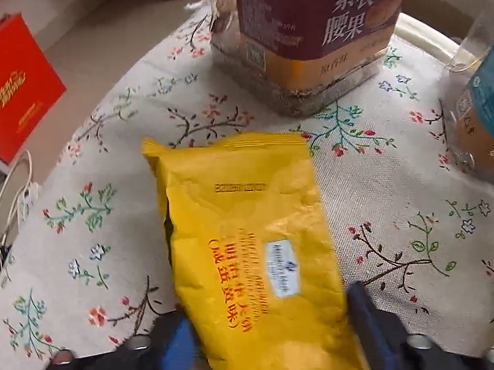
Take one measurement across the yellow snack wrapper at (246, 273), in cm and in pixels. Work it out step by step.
True span ≈ 6.1 cm
Opposite edges: (176, 293), (333, 250)
Span in pixels = sqrt((333 - 176)^2 + (293 - 250)^2) = 163 px
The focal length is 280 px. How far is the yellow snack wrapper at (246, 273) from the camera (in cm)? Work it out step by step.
Depth = focal length * true span / span in pixels = 280 * 6.1 / 163 = 10.5 cm
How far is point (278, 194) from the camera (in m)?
0.105
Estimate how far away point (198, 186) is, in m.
0.097
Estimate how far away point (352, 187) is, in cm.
13.6
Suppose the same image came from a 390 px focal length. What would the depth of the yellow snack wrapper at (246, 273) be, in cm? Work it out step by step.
Depth = focal length * true span / span in pixels = 390 * 6.1 / 163 = 14.6 cm
